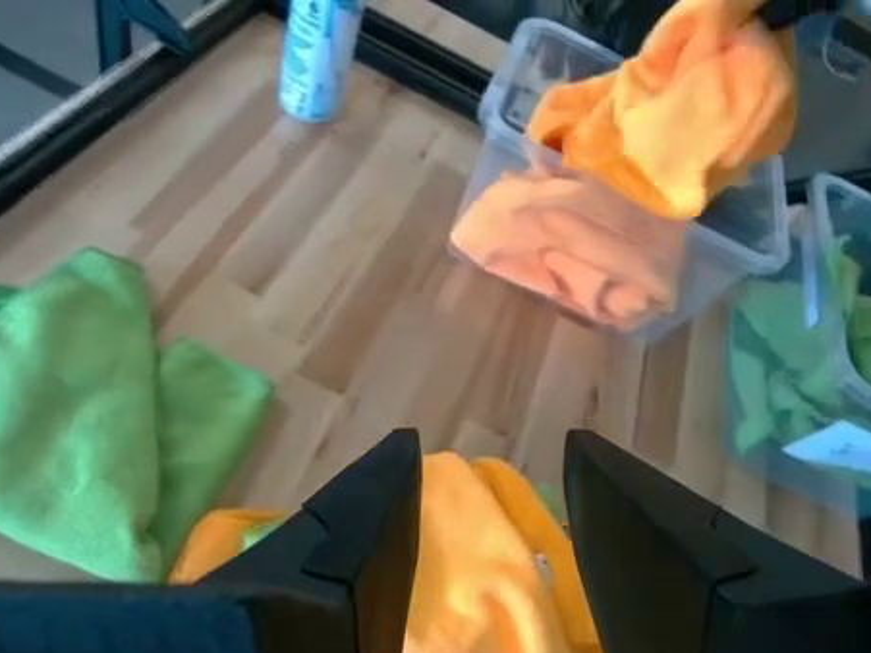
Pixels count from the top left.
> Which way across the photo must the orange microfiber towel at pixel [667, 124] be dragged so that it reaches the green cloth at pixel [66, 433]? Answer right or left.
Left.
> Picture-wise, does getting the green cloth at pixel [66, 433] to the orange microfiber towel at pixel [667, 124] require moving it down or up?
Up.
